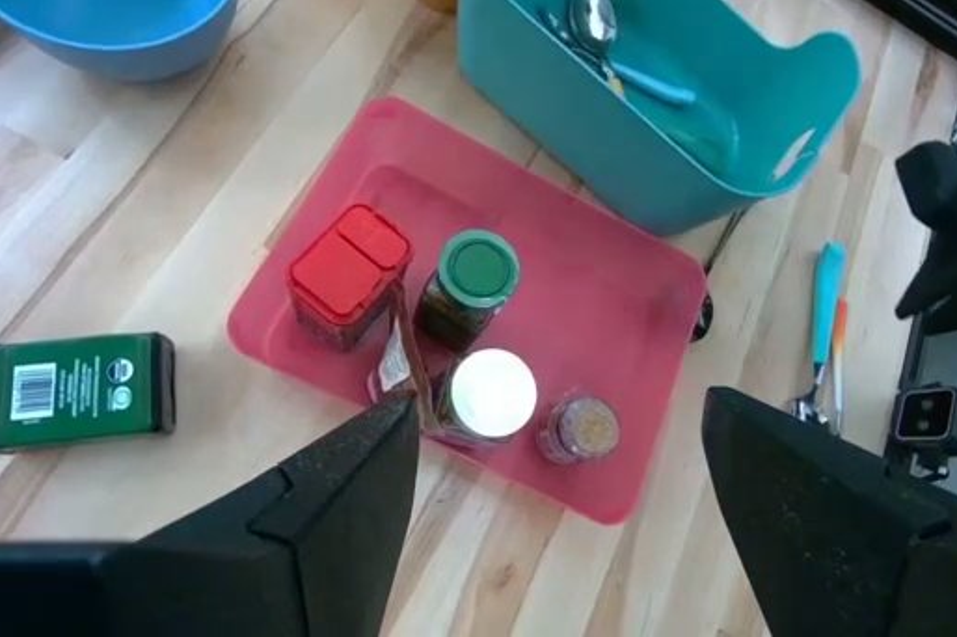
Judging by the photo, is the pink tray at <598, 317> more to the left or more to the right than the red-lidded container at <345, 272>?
right
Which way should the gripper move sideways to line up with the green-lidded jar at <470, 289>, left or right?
left
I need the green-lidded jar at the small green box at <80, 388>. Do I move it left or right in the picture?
left
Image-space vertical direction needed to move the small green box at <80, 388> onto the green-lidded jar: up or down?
up
